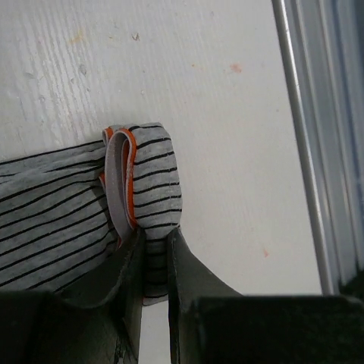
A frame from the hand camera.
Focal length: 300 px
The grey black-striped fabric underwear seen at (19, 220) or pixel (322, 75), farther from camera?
Pixel (322, 75)
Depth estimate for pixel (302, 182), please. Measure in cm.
23.7 centimetres
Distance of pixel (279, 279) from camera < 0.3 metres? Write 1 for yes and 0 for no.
1
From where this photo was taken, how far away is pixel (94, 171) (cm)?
14.0 centimetres
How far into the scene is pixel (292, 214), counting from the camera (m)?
0.231 metres
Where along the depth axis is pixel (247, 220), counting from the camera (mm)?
205 millimetres
